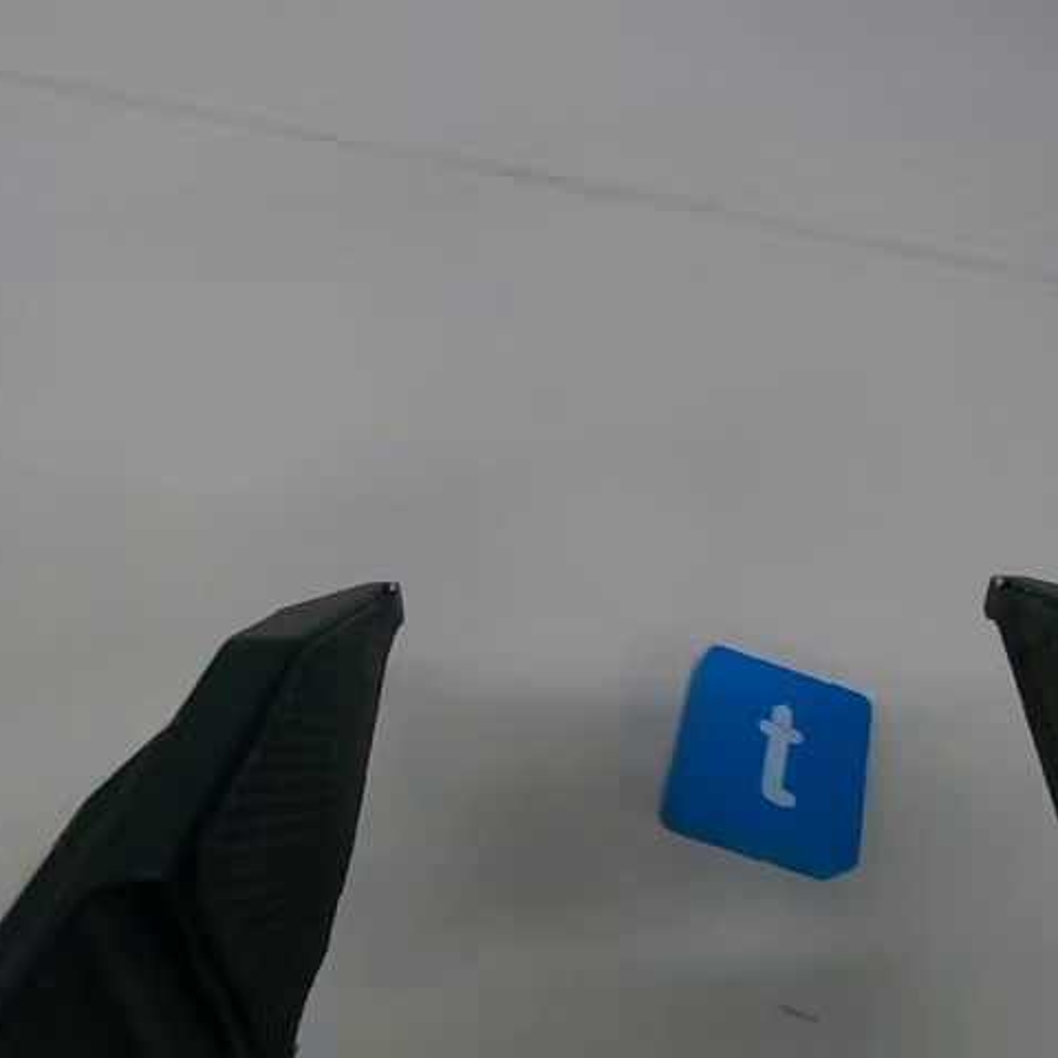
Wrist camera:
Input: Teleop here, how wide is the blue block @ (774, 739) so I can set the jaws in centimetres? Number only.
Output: 3.4
